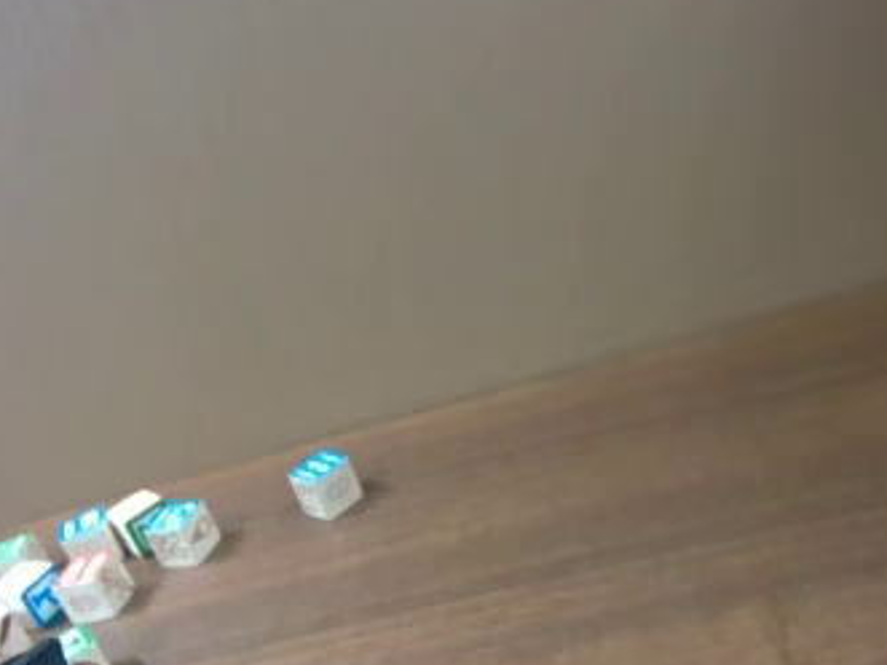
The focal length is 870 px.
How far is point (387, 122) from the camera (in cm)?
56.1
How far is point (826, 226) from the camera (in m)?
0.599
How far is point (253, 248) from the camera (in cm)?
59.6
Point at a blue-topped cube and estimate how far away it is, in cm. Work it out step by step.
Location: (322, 481)
Edge pixels: (311, 455), (339, 512)
Size in pixels = √((339 - 311)² + (512 - 455)²) = 64 px
Actual size ≈ 4.0 cm
Depth = focal length × actual size / size in pixels = 870 × 4.0 / 64 = 54.4 cm
